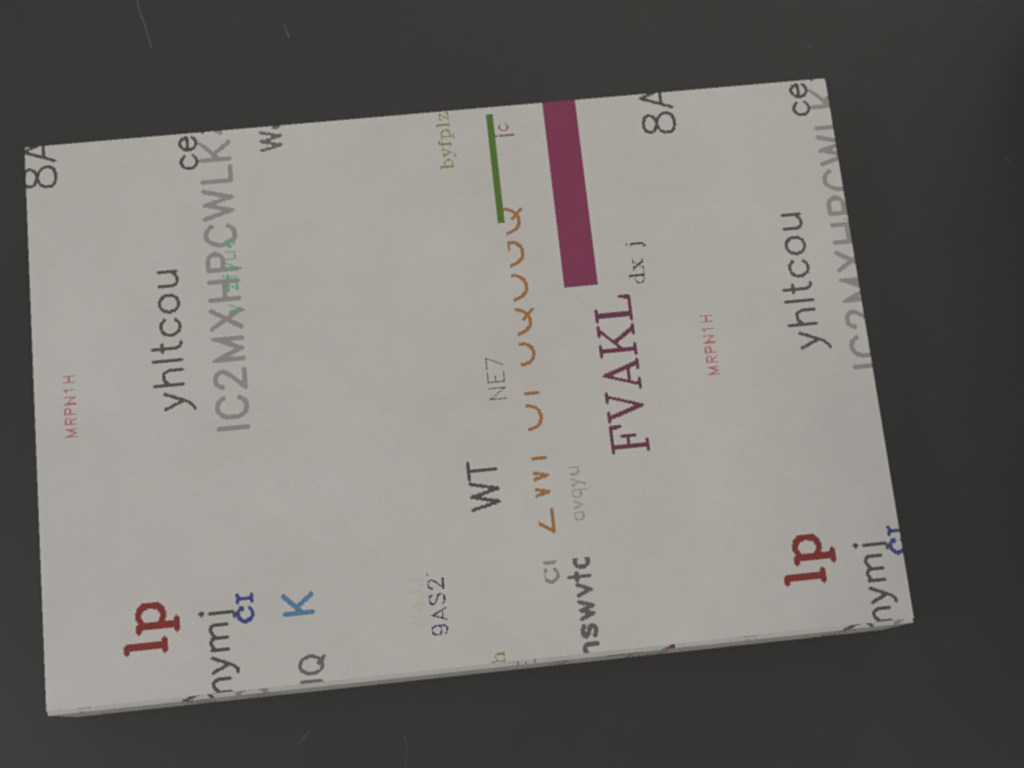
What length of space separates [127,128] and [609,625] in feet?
0.64

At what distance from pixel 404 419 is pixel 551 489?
0.04 m

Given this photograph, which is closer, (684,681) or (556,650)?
(556,650)

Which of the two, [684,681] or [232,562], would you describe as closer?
[232,562]

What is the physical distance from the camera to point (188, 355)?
1.246 feet

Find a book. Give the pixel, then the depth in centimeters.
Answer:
(451,397), 38.0 centimeters

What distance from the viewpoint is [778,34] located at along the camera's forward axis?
437 mm

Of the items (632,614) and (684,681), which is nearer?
(632,614)

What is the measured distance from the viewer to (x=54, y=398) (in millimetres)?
376

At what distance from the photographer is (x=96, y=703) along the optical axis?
0.36 meters

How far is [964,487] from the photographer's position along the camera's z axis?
40.9cm

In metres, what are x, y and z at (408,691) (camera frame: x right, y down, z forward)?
(-0.027, 0.080, 0.392)

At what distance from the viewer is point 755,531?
1.230ft

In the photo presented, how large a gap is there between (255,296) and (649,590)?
12.4 cm

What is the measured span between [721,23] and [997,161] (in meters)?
0.09

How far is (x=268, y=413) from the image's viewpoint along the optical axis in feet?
1.24

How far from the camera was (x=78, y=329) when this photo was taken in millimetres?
380

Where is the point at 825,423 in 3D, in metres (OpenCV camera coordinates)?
(0.079, 0.010, 0.382)
